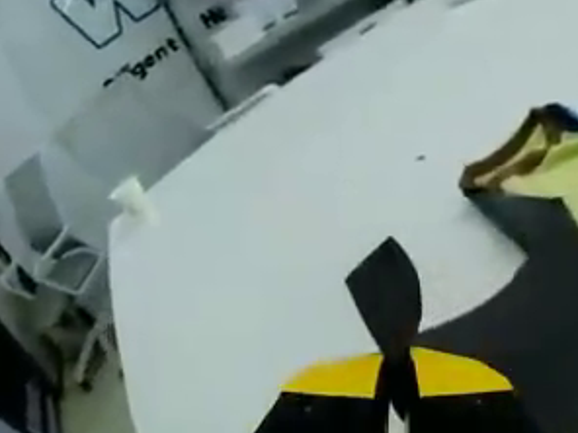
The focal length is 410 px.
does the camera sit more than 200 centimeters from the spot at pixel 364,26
No.
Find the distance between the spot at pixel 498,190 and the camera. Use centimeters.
37.3 centimeters.
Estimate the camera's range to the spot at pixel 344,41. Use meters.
1.243 meters.
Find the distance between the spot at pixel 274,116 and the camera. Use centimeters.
88.1 centimeters.
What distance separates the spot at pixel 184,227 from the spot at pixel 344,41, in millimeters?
866 millimeters.
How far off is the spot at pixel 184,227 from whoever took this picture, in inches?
27.5 inches.
